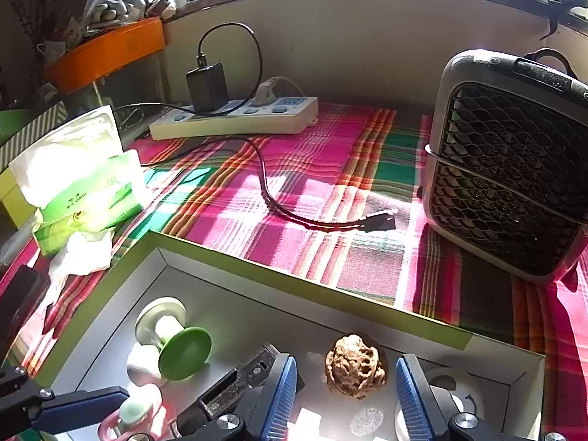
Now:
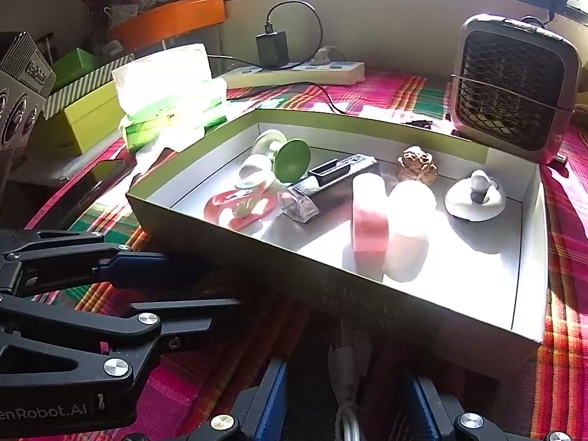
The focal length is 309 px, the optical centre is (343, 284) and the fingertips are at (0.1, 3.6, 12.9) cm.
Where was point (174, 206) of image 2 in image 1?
[80, 386]
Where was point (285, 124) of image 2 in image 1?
[190, 258]
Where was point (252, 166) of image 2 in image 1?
[138, 369]
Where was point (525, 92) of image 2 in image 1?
[538, 193]
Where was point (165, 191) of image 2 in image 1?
[65, 374]
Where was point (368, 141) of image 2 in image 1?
[293, 301]
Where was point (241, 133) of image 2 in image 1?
[141, 264]
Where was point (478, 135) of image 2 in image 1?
[461, 244]
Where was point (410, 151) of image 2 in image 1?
[343, 352]
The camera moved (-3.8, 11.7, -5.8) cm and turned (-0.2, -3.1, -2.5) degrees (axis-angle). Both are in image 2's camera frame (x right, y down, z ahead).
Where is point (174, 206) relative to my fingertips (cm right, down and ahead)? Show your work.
In image 1: (80, 386)
Lens distortion: too large to triangulate
Depth ≈ 20.2 cm
Right of the camera ≈ -12.7 cm
Down from the camera ≈ -5.8 cm
Offset = (right, down, depth) − fingertips = (-12.7, -5.8, 20.2) − (0.1, 3.6, 12.9) = (-12.8, -9.4, 7.3) cm
Between the fingers? no
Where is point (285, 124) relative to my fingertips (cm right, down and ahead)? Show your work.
In image 1: (190, 258)
Lens distortion: too large to triangulate
Depth ≈ 23.8 cm
Right of the camera ≈ -5.0 cm
Down from the camera ≈ -13.9 cm
Offset = (right, down, depth) − fingertips = (-5.0, -13.9, 23.8) − (0.1, 3.6, 12.9) = (-5.1, -17.5, 10.9) cm
Between the fingers? no
